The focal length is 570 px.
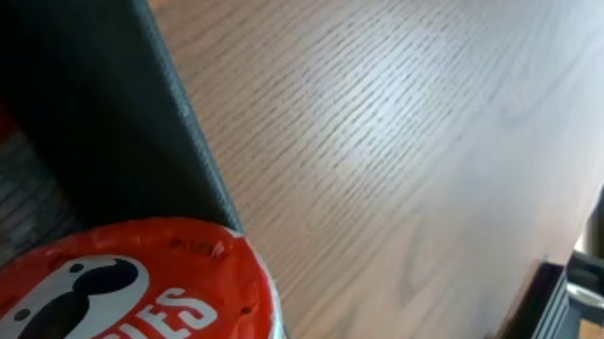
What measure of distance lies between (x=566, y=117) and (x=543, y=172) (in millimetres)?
76

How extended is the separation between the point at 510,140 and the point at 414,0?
0.598 feet

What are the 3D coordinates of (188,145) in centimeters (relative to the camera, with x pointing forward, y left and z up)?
(10.8, 2.1, 0.4)

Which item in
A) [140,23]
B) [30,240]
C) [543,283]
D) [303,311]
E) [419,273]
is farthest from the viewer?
[543,283]

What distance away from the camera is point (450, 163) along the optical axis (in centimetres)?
36.9

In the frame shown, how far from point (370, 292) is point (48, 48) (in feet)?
0.766

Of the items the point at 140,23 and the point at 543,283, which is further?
the point at 543,283

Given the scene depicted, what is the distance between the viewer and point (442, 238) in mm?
372

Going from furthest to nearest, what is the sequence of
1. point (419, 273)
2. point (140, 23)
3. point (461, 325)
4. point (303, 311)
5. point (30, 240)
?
point (461, 325) > point (419, 273) > point (303, 311) > point (30, 240) > point (140, 23)

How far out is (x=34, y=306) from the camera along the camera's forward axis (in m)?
0.104

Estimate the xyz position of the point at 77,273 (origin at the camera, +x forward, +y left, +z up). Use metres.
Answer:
(0.110, 0.044, -0.020)

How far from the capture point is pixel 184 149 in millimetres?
110

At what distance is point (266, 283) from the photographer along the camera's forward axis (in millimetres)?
101

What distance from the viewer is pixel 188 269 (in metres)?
0.106

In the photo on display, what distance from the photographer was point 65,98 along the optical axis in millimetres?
122

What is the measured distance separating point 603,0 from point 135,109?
0.642 meters

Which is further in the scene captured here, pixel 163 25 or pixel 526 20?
pixel 526 20

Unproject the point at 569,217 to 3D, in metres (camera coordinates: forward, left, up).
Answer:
(0.609, -0.291, -0.053)

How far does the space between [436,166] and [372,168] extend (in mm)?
72

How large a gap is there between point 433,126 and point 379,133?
0.061 meters

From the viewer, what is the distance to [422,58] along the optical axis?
32.9 centimetres

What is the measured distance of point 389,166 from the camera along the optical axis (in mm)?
312
